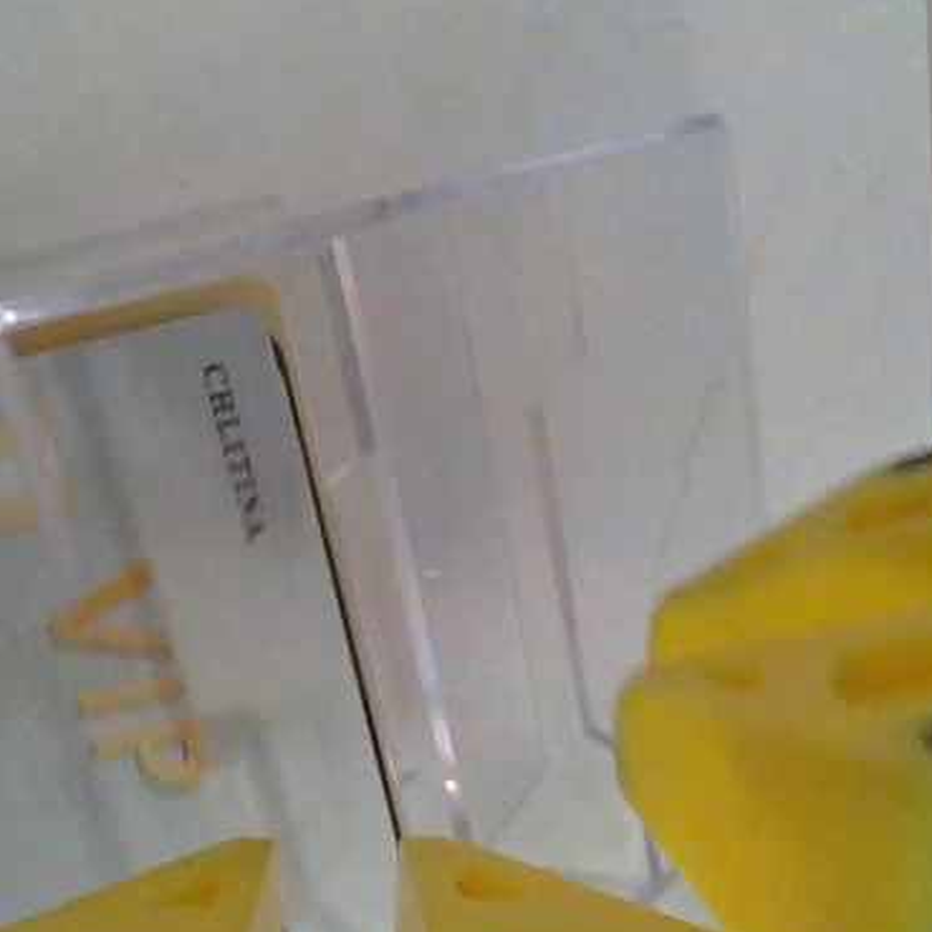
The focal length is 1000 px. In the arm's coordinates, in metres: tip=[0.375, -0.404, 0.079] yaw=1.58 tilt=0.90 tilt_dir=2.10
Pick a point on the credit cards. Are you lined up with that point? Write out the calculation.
Credit cards: at (119, 620)
Where the gripper would land if lowered straight down: (30, 770)
Error right in the picture ~ 0.014 m
Error up in the picture ~ 0.019 m
Picture right, in the arm's axes = (cos(yaw), sin(yaw)) = (cos(1.58), sin(1.58)) = (-0.009, 1.000)
Picture up, in the arm's axes = (-sin(yaw), cos(yaw)) = (-1.000, -0.009)
Move = error right * picture right + error up * picture up = 0.014 * (-0.009, 1.000) + 0.019 * (-1.000, -0.009) = (-0.019, 0.014) m
Target = tip + move = (0.375, -0.404) + (-0.019, 0.014) = (0.356, -0.390) m
Length of the move = sqrt((-0.019)**2 + 0.014**2) = 0.024 m
Lined up (within 0.02 m)? 0.024 >= 0.02, so no
